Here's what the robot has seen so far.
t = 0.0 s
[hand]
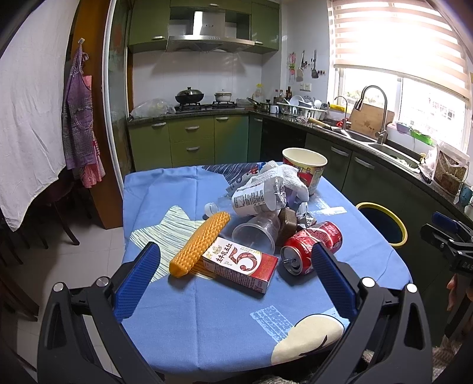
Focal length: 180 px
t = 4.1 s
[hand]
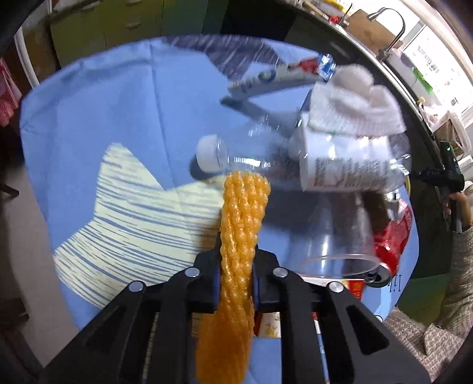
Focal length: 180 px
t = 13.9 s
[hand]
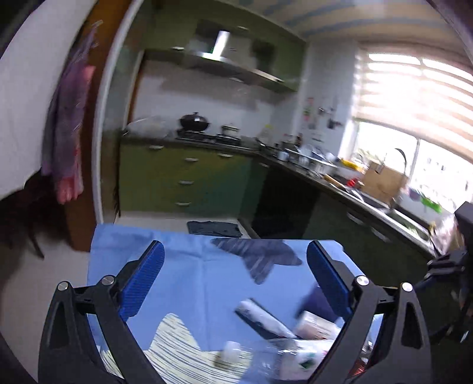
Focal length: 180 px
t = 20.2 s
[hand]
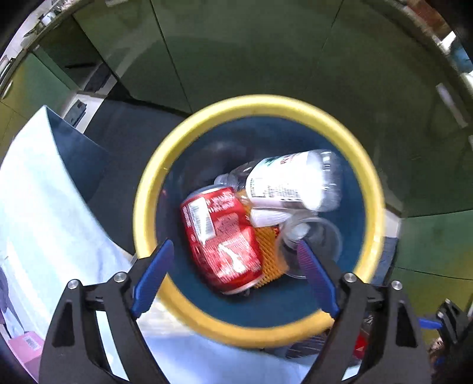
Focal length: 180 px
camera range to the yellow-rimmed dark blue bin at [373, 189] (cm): 15.4
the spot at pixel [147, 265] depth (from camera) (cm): 8.1
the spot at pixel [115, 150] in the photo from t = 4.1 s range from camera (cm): 13.7
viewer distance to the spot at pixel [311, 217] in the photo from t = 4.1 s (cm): 16.4
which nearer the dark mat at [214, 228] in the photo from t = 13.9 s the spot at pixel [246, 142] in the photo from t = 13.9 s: dark mat at [214, 228] in the photo from t = 13.9 s
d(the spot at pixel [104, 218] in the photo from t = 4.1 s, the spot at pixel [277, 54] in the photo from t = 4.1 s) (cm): 35.9
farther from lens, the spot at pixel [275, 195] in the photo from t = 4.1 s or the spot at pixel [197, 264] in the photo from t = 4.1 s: spot at pixel [275, 195] in the photo from t = 4.1 s
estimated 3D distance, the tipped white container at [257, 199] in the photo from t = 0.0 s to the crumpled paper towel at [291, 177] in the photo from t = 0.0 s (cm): 10.5
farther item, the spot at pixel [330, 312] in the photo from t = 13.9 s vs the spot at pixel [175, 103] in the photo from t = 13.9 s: spot at pixel [175, 103] in the photo from t = 13.9 s
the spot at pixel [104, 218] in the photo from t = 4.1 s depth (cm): 11.7
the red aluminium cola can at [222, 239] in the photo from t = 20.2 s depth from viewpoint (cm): 18.3
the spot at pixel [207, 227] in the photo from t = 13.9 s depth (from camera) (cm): 178.4
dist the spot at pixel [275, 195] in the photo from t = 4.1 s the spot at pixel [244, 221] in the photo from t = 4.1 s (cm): 7.5
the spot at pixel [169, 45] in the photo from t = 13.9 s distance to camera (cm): 117.0
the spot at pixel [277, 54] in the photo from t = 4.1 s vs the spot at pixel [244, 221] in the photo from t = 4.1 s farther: spot at pixel [277, 54] in the photo from t = 4.1 s
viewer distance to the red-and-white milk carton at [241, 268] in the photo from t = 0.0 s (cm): 25.6
